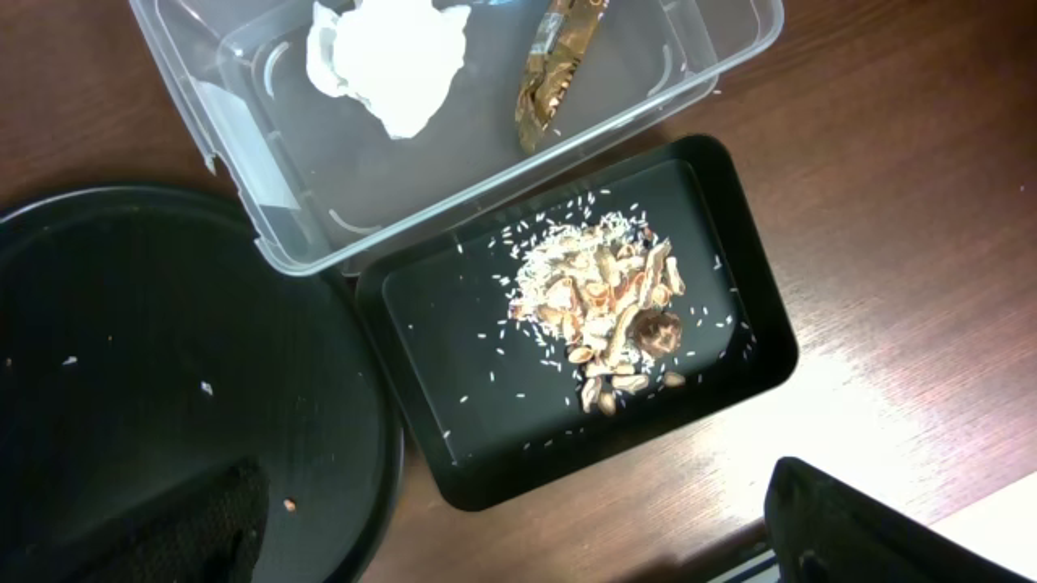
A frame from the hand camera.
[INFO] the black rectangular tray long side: 0.277m.
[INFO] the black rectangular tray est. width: 0.195m.
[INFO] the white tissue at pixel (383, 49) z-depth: 0.313m.
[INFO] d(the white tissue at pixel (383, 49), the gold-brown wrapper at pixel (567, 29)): 0.126m.
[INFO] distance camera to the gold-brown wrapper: 0.354m.
